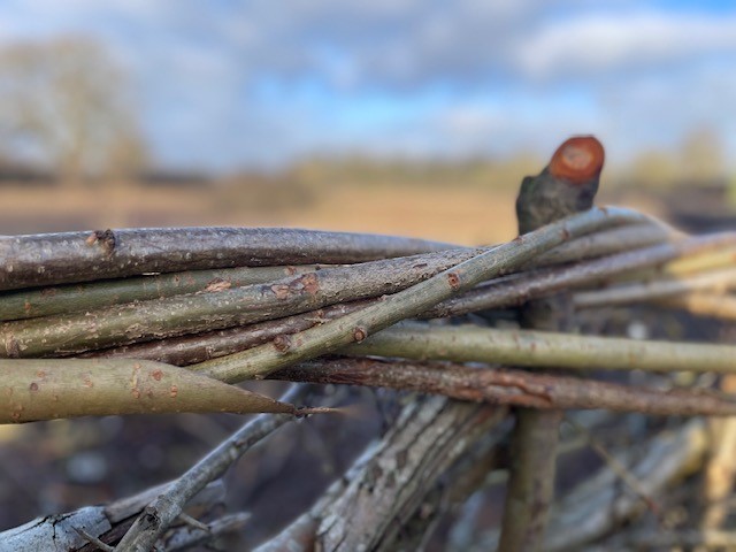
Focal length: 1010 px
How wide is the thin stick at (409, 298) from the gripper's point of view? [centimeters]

Approximately 1.9 centimetres.

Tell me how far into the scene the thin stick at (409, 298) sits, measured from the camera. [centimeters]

About 76.1 centimetres from the camera.

